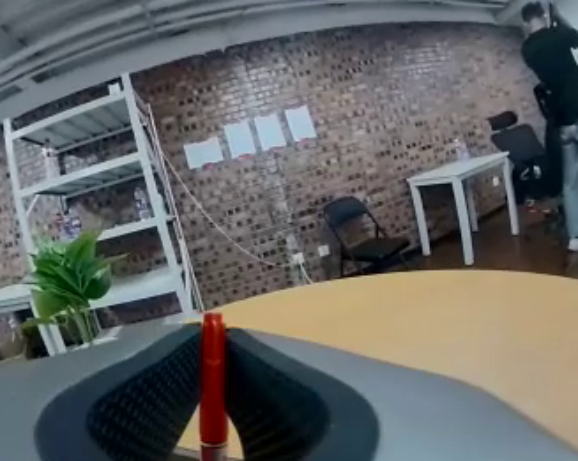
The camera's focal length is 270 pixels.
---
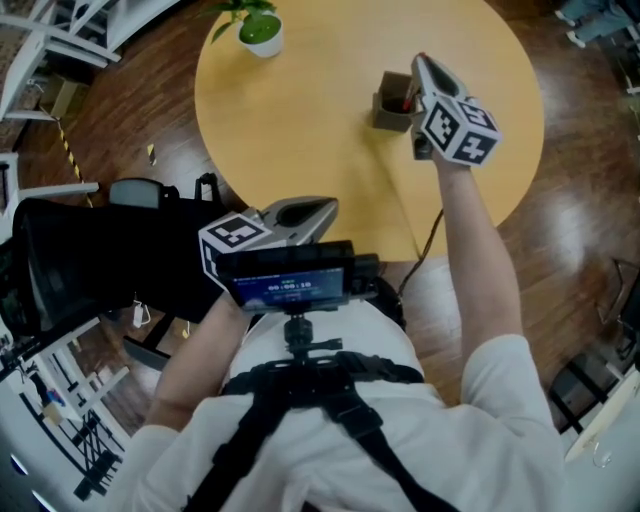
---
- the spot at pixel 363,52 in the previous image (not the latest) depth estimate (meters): 2.13
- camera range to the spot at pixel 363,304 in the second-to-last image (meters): 0.53
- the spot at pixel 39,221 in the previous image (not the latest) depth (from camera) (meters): 1.58
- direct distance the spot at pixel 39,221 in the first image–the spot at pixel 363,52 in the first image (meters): 3.20
